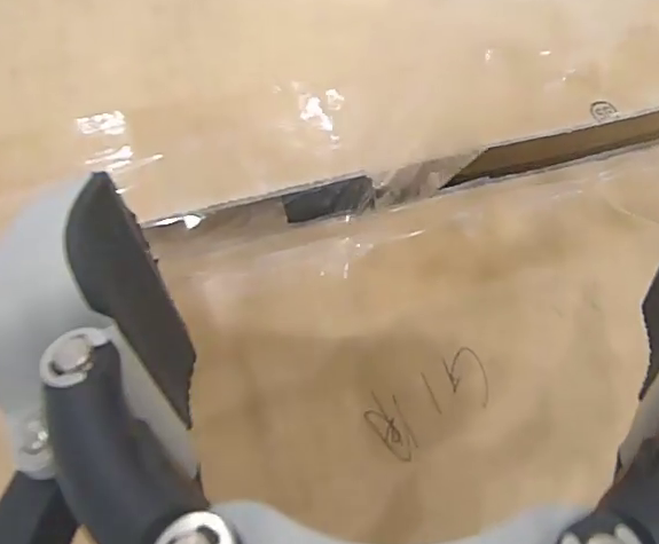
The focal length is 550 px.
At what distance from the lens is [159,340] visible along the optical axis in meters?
0.112

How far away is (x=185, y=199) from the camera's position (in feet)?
0.520

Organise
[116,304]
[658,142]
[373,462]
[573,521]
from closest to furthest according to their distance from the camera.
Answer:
1. [573,521]
2. [116,304]
3. [373,462]
4. [658,142]

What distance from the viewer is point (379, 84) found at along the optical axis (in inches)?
6.88

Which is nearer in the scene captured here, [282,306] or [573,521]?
[573,521]

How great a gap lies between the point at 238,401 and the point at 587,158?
0.141 meters

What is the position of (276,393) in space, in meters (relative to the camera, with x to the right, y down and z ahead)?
(-0.013, 0.031, 0.151)

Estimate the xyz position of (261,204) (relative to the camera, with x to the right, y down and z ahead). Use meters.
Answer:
(-0.020, -0.020, 0.164)

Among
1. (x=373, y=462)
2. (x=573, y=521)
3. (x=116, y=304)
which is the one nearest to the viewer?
(x=573, y=521)

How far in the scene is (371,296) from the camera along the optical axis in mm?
161

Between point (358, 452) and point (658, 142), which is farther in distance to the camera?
point (658, 142)

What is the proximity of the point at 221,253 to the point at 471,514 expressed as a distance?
0.319ft

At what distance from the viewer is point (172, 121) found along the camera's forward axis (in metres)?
0.163

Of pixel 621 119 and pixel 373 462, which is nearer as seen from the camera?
pixel 373 462

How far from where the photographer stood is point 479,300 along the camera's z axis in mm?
164

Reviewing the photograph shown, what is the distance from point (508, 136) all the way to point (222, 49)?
9.7cm

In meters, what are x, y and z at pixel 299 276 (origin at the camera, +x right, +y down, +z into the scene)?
(-0.008, 0.001, 0.160)

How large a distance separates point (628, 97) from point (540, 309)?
8.8cm

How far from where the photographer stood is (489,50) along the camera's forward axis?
183 millimetres

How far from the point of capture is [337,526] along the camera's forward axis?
5.73 inches

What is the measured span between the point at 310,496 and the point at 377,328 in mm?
46

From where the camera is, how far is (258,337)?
0.154 m

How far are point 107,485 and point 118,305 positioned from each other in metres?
0.033
